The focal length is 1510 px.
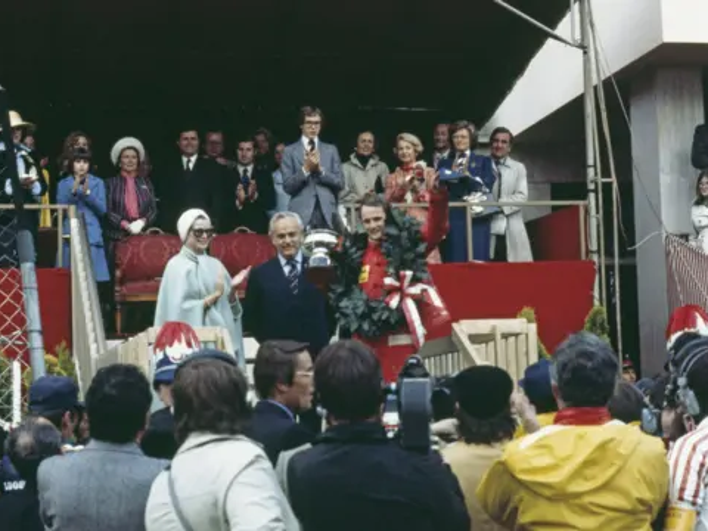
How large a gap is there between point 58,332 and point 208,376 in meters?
9.49

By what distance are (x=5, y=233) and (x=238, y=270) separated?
2121 millimetres

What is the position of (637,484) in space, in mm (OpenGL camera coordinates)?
(862, -665, -4582)

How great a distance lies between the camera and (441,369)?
1054cm

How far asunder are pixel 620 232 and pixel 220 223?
576cm

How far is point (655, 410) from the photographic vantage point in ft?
18.9

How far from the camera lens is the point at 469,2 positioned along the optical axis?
1520 cm

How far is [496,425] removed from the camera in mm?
5058

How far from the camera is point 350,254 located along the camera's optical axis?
9227 mm

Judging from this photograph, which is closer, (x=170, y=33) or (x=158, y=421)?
(x=158, y=421)

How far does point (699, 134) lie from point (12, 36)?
7.08 m

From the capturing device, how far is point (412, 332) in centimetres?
915

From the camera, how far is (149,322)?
45.9 ft

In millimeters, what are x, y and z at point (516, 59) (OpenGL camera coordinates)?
(1801, 2273, -16686)

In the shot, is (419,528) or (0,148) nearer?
(419,528)

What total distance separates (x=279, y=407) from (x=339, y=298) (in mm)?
3847

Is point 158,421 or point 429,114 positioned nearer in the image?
point 158,421

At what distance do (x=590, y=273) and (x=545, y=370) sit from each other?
937cm

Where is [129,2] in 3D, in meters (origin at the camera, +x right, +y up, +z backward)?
(-2.22, 2.60, -14.94)

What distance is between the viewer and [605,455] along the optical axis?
456 cm

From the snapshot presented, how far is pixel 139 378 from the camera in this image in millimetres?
4890

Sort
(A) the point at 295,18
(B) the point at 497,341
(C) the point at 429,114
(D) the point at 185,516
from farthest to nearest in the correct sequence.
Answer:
1. (C) the point at 429,114
2. (A) the point at 295,18
3. (B) the point at 497,341
4. (D) the point at 185,516

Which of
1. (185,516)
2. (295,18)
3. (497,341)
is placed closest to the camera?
(185,516)
